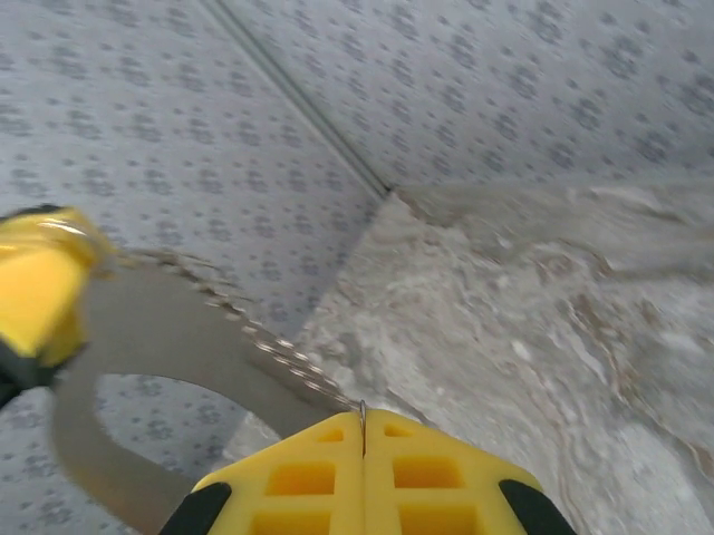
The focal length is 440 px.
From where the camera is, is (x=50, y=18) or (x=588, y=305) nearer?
(x=588, y=305)

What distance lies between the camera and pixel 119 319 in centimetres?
14.9

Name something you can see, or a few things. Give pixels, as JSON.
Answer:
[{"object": "keyring", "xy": [363, 411]}]

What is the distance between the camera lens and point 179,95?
2.382 ft

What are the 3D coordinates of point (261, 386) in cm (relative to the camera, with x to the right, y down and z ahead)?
(-3.6, 4.4, 16.3)

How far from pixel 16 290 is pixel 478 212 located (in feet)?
2.158

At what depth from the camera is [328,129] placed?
2.875 feet

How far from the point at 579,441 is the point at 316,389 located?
365mm

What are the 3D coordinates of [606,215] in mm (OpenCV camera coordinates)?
(314, -66, 549)

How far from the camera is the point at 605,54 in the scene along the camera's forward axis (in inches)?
18.07

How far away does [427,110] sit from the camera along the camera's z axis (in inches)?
27.26

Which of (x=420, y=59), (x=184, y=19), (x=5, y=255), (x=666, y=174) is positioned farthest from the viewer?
(x=184, y=19)

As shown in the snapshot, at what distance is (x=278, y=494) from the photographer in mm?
70

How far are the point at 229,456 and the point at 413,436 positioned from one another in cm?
78.1

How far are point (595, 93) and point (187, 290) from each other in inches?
20.87

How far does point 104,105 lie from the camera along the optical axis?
666mm

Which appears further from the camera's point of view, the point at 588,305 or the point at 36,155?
the point at 36,155

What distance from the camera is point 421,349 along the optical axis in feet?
2.026
